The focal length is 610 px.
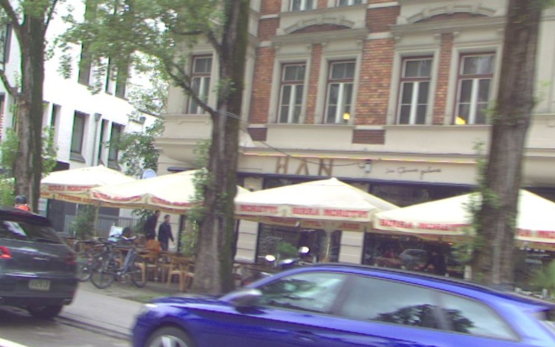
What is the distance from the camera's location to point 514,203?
9.15 metres

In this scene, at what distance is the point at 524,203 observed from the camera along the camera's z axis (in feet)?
36.1

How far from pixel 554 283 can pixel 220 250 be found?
6177mm

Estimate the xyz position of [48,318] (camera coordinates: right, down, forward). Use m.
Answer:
(-3.42, 2.07, 9.04)

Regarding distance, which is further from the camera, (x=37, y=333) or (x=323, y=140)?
(x=323, y=140)

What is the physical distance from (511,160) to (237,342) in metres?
5.69

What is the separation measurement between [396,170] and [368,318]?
1369 centimetres

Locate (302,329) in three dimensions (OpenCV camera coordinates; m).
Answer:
(0.21, 1.26, 5.03)

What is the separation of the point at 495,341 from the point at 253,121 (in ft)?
56.6

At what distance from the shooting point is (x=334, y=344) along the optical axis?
16.1ft

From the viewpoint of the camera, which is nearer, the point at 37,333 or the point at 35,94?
the point at 37,333

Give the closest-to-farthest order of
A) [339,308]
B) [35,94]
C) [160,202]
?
1. [339,308]
2. [160,202]
3. [35,94]

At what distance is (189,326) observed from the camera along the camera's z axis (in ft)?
18.3

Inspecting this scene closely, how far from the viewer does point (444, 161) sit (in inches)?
682

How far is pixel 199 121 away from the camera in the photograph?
68.2 ft

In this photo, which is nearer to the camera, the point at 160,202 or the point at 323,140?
the point at 160,202

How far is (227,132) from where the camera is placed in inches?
491

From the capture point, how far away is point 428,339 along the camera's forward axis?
4.61 meters

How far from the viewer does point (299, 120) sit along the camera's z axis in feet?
65.9

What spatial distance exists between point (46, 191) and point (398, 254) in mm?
13716

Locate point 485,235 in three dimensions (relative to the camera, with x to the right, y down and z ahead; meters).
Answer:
(3.18, 0.91, 9.24)

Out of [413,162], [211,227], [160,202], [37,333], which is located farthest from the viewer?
[413,162]

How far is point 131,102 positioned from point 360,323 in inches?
1239
